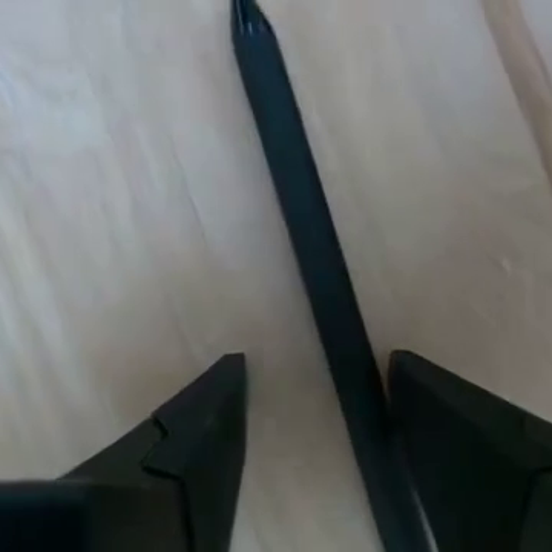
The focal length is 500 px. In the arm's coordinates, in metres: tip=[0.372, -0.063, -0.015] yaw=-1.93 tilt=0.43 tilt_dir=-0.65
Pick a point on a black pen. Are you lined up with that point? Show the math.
Black pen: pixel (308, 259)
Spot straight below the gripper: (313, 367)
Error right in the picture ≈ -0.004 m
Error up in the picture ≈ 0.022 m
Picture right, in the arm's axes = (cos(yaw), sin(yaw)) = (cos(-1.93), sin(-1.93)) = (-0.352, -0.936)
Picture up, in the arm's axes = (-sin(yaw), cos(yaw)) = (0.936, -0.352)
Move = error right · picture right + error up · picture up = -0.004 · (-0.352, -0.936) + 0.022 · (0.936, -0.352) = (0.022, -0.004) m
Target = tip + move = (0.372, -0.063) + (0.022, -0.004) = (0.394, -0.067) m
Distance to move = √(0.022² + (-0.004)²) = 0.022 m
Lined up (within 0.02 m)? 0.022 ≥ 0.02, so no
